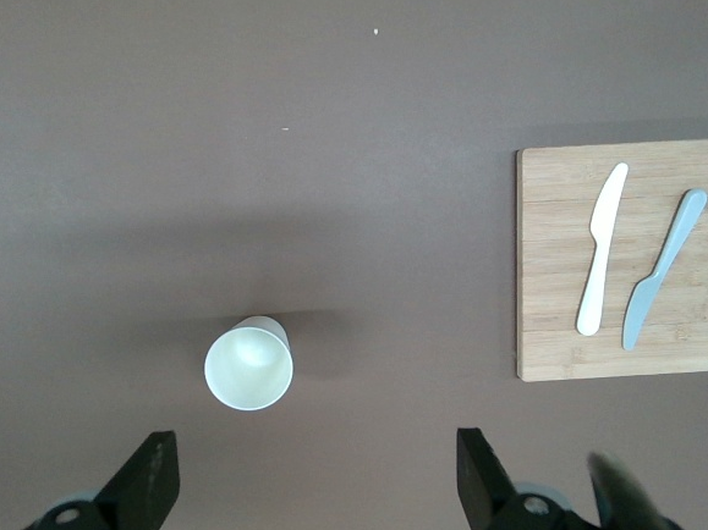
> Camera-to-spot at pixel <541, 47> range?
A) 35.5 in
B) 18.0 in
B
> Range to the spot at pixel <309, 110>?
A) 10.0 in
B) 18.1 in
B
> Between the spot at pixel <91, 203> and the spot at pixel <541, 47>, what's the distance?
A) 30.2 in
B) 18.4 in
B
